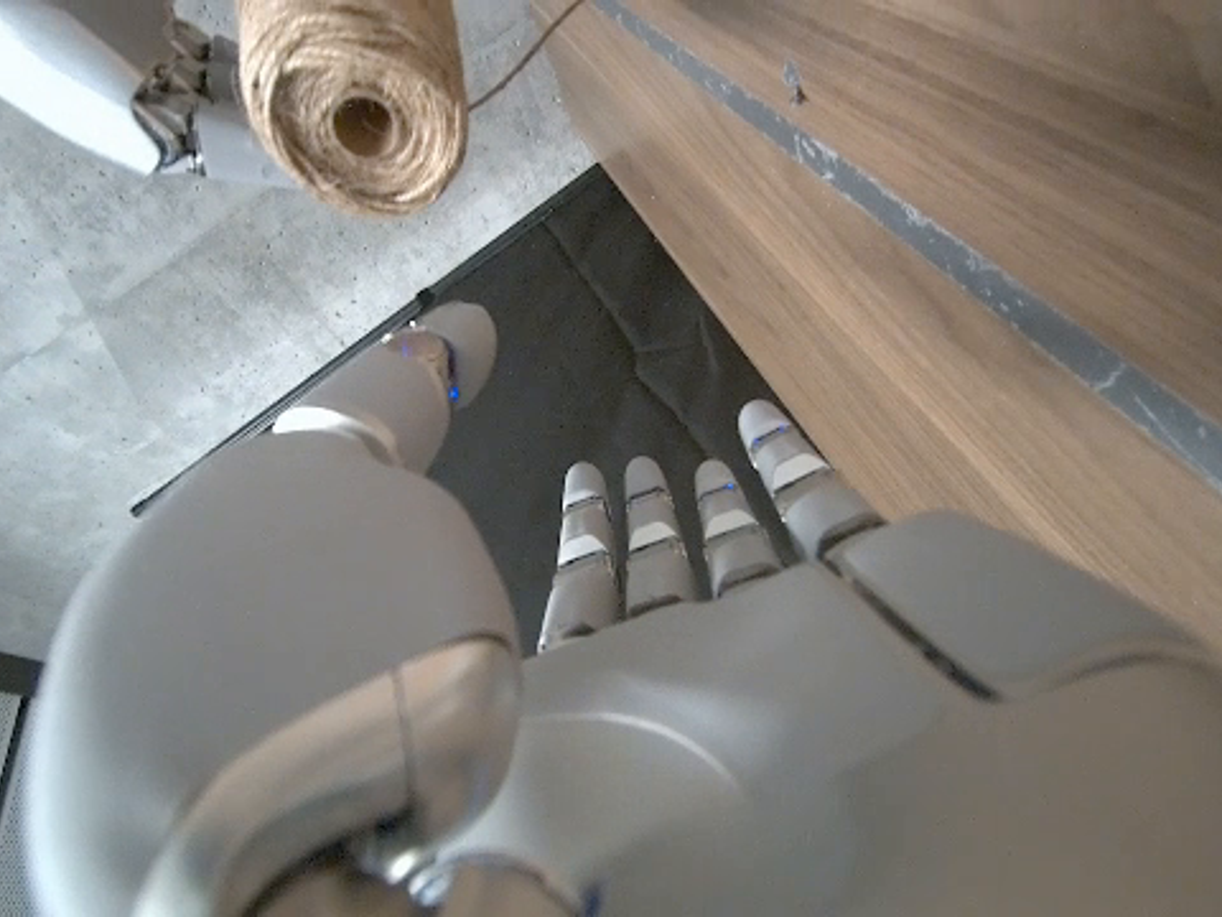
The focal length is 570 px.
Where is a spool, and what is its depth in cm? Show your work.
Location: (350, 64)
Endpoints: (245, 106), (467, 106)
Size in pixels = 467 - 245 = 222 px
Actual size ≈ 6.5 cm
Distance from the camera = focal length × actual size / size in pixels = 570 × 6.5 / 222 = 16.7 cm
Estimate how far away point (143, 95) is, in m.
0.196
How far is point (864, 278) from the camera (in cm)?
30.0
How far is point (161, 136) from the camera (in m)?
0.202
